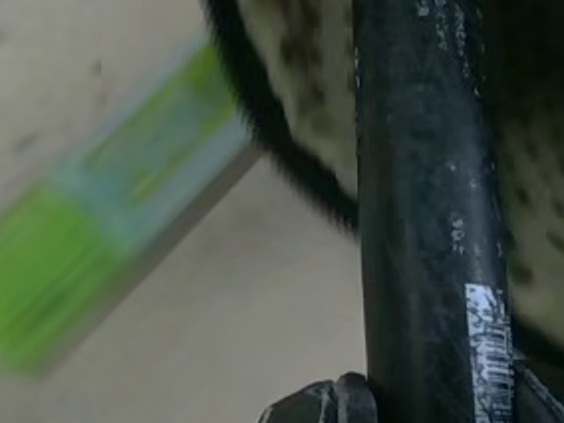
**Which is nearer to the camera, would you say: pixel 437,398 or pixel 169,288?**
pixel 437,398

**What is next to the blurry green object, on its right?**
A spotted thing with a fuzzy black edge

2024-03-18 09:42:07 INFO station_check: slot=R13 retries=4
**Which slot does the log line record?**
The log line records slot R13.

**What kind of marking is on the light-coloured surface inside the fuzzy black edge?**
Dark spots

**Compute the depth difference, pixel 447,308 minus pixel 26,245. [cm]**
-8.6

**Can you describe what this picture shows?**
A close-up, partly blurred view shows a scuffed black bar in front of a spotted, black-edged item, with a bright green and pale object lying on a beige surface to the left.

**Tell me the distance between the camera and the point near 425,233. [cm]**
9.2

